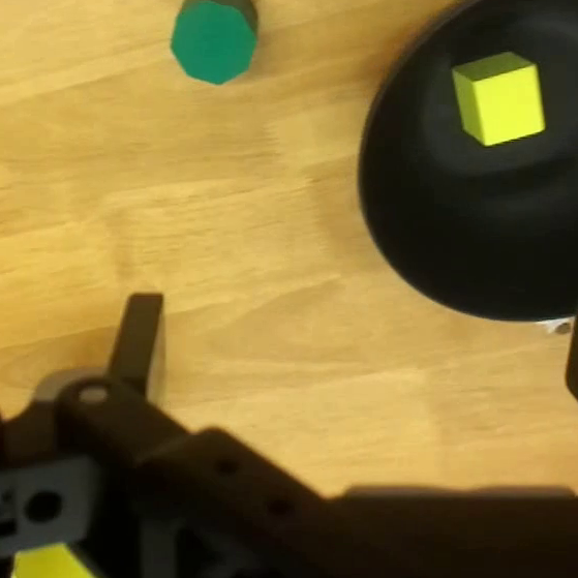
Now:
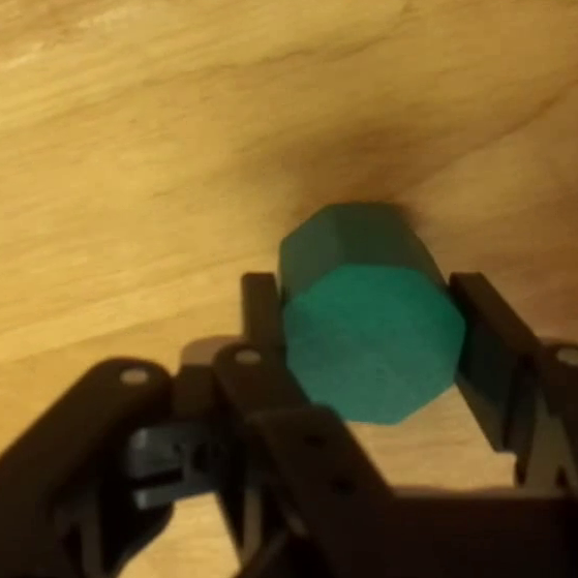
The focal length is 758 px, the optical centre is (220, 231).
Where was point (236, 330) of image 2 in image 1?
[157, 82]
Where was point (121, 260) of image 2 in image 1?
[96, 38]
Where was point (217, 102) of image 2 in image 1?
out of view
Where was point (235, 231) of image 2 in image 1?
[158, 26]
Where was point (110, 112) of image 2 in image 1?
out of view
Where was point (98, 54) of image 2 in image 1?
out of view
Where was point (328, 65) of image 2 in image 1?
out of view
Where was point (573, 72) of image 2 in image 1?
out of view
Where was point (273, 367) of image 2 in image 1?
on the gripper
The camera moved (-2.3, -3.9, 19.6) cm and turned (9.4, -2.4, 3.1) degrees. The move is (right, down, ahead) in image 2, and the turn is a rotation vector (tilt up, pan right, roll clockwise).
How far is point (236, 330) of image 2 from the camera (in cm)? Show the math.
Same point in image 1: (157, 82)
Lens distortion: small
With the camera's turn undone = (157, 82) rotated by (-9.4, 2.4, -3.1) degrees = (185, 211)
Parallax in y = 211 - 330 = -119 px
Pixels from centre = 211 - 231 = -20 px
Depth = (focal length · move down - pixels from centre · move ahead) / parallax = (758 · (-3.9) - (-20) · 19.6) / (-119) = (-2956.2 - (-392)) / (-119) = -2564.2 / (-119) = 21.5 cm
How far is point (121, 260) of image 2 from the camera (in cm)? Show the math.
Same point in image 1: (96, 38)
Lens distortion: small
With the camera's turn undone = (96, 38) rotated by (-9.4, 2.4, -3.1) degrees = (125, 173)
Parallax in y = 173 - 260 = -87 px
Pixels from centre = 173 - 231 = -58 px
Depth = (focal length · move down - pixels from centre · move ahead) / parallax = (758 · (-3.9) - (-58) · 19.6) / (-87) = (-2956.2 - (-1136.8)) / (-87) = -1819.4 / (-87) = 20.9 cm
